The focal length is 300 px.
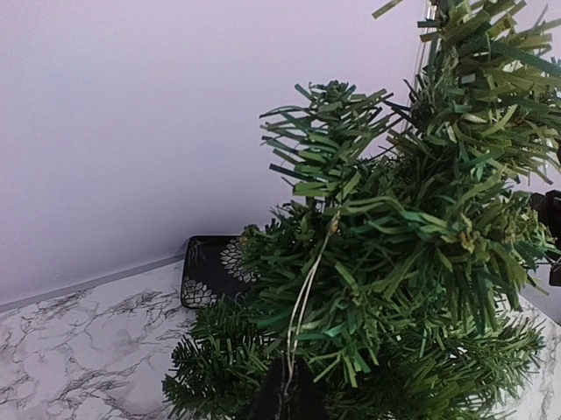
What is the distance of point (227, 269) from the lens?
541 mm

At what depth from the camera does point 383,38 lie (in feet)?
1.947

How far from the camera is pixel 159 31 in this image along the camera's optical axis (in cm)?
36.0

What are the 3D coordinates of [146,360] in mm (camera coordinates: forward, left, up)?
(368, 206, -215)

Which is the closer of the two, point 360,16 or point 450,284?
point 450,284

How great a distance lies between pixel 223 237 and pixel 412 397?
1.757 ft

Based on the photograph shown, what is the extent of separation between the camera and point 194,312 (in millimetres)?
459

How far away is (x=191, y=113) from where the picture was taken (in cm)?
46.3

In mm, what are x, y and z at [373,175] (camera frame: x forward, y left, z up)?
(87, -27, 12)

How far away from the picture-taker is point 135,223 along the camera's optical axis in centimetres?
50.1

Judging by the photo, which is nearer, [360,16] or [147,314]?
[147,314]

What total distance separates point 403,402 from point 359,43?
0.669 m

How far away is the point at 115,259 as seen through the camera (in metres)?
0.508

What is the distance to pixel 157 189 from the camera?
0.496m

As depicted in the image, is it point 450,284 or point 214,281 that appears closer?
point 450,284

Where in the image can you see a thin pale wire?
[315, 267]

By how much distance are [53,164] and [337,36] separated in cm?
58.1

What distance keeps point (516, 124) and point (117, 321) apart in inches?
21.00
